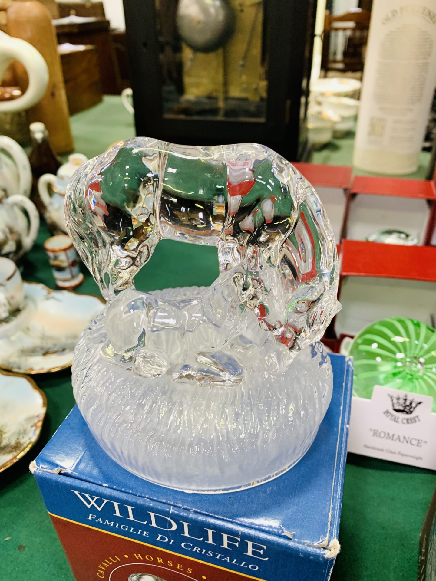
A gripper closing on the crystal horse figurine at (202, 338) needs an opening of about 0.117 m.
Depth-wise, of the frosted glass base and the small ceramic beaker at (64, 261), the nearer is the frosted glass base.
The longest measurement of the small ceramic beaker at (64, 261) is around 0.041 m.
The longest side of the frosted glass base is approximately 0.112 m.
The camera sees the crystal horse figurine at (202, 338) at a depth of 0.324 m.
